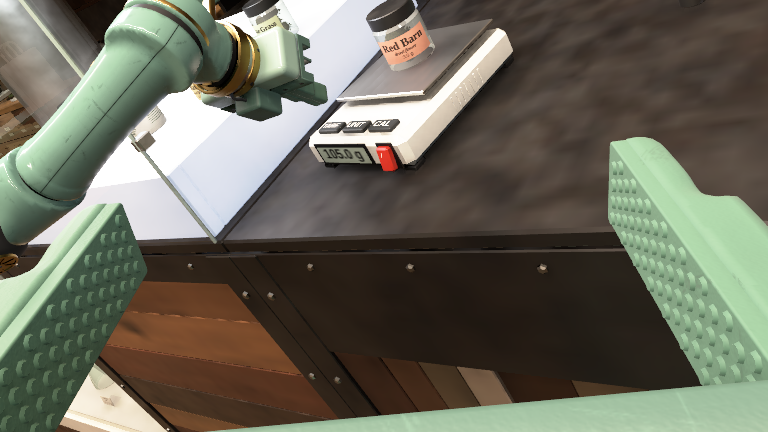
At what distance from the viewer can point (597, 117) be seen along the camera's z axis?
617 mm

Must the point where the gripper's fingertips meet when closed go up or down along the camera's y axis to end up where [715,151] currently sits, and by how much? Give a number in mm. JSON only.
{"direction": "up", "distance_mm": 48}

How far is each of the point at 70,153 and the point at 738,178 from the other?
553 millimetres

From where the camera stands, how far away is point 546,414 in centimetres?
6.3

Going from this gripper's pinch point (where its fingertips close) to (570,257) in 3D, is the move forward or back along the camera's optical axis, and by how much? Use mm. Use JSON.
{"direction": "forward", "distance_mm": 377}

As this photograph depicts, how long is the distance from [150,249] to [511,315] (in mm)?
531

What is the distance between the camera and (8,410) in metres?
0.106

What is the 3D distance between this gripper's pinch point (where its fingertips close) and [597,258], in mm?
404

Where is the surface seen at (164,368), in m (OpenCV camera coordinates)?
(-0.426, 0.296, 1.270)

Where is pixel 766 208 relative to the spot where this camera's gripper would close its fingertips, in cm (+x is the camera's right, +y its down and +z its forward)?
(25.9, -0.4, 28.3)

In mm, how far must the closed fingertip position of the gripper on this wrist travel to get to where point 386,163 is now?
545

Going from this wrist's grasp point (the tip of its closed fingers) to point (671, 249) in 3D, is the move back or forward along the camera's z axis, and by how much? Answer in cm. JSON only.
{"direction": "back", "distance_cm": 4.2}

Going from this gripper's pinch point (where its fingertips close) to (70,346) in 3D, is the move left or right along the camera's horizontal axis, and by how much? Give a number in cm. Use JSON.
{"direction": "left", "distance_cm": 5.5}

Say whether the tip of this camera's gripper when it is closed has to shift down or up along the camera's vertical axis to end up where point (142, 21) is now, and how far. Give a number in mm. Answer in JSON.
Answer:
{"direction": "up", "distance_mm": 152}

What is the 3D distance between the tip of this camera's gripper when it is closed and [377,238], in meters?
0.488

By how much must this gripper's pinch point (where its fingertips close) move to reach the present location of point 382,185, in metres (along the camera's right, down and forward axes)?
(0.003, -0.032, 0.560)

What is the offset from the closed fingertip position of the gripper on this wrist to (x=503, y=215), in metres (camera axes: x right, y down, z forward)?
(0.108, 0.001, 0.415)

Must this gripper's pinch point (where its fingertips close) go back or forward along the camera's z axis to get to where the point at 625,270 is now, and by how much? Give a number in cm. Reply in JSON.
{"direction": "forward", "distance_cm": 35.8}

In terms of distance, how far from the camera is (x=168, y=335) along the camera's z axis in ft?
3.705
